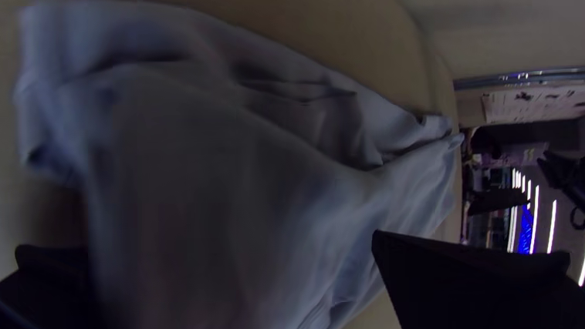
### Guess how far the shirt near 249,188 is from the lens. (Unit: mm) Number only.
108

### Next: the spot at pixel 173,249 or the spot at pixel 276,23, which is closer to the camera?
spot at pixel 173,249

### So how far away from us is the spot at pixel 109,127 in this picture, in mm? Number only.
77

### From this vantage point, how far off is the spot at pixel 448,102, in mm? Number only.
616

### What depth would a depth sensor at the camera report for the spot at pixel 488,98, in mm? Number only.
973

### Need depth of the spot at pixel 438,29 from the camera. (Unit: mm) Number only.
471

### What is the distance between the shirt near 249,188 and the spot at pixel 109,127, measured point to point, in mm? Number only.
61

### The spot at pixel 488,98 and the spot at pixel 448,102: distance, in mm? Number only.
630

